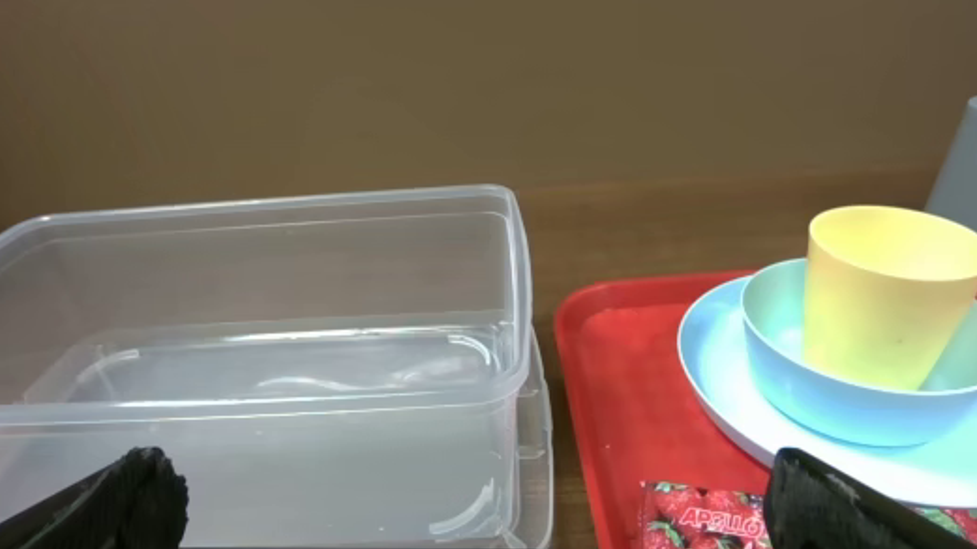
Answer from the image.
The forward offset of the cup at 880,310 from the gripper's fingertips along the gripper's pointing direction is 7 inches.
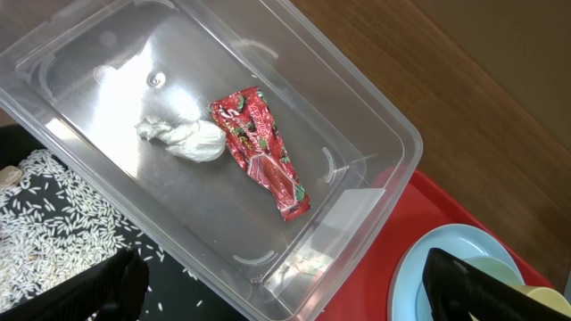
The forward offset of the white tissue at 194,141 from the gripper's fingertips along the gripper's pointing direction is 6 inches.
